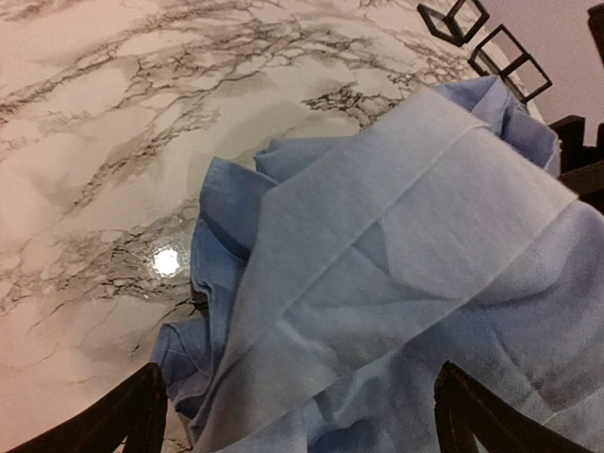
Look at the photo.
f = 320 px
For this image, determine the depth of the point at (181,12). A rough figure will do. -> 24 centimetres
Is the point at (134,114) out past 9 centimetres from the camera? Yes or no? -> yes
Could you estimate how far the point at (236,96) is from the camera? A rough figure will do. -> 24 centimetres
